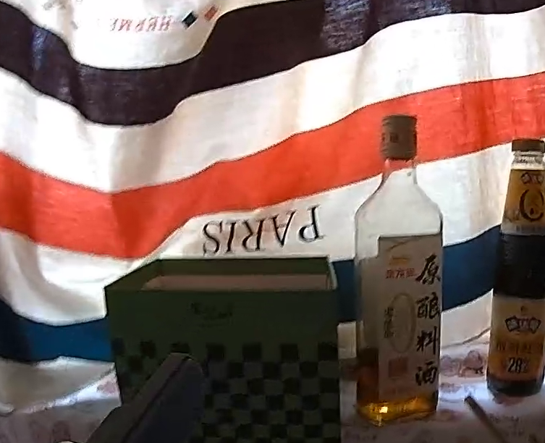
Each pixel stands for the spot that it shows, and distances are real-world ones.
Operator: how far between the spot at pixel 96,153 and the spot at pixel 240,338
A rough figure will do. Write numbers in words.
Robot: Twenty-four centimetres
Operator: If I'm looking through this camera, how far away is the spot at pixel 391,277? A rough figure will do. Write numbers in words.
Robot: Thirty-three centimetres
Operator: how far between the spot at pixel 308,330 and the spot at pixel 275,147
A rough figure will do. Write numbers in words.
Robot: Eighteen centimetres
